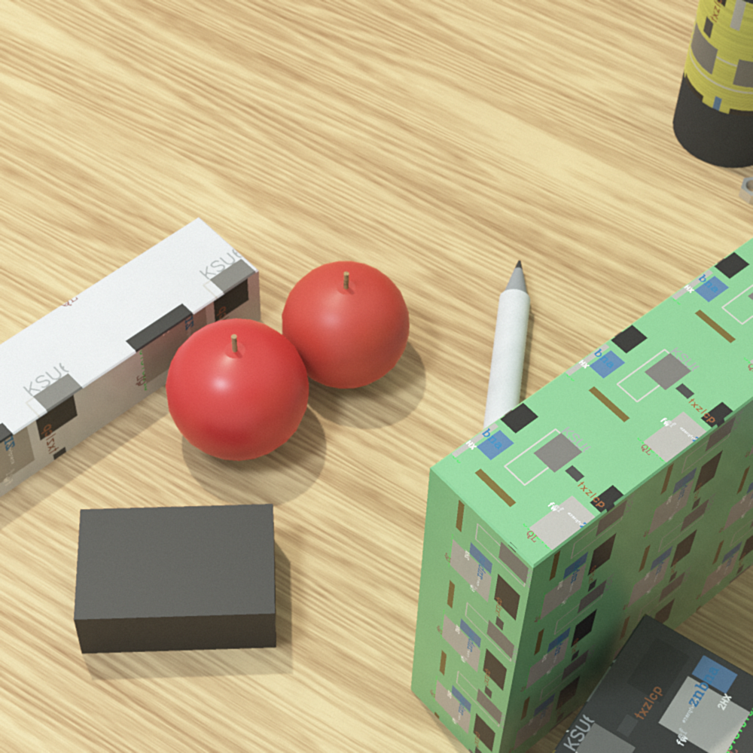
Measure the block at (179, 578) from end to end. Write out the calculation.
True size ≈ 8.6 cm
Edge pixels: (76, 581), (275, 576)
Apparent size = √((275 − 76)² + (581 − 576)²) = 199 px
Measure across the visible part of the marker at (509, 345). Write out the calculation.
True size ≈ 1.5 cm
Edge pixels: (494, 343), (524, 347)
Apparent size = √((524 − 494)² + (347 − 343)²) = 30 px
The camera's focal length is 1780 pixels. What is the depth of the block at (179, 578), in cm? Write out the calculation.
Depth = focal length × true size / apparent size = 1780 × 8.6 / 199 = 76.9 cm
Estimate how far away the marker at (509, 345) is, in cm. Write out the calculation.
Depth = focal length × true size / apparent size = 1780 × 1.5 / 30 = 89.0 cm
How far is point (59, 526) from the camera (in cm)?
82.2
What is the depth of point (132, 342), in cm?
83.7
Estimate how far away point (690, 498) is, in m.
0.683
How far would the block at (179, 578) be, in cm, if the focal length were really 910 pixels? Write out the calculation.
Depth = focal length × true size / apparent size = 910 × 8.6 / 199 = 39.3 cm
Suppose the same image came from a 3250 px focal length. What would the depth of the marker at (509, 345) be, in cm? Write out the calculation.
Depth = focal length × true size / apparent size = 3250 × 1.5 / 30 = 162.5 cm
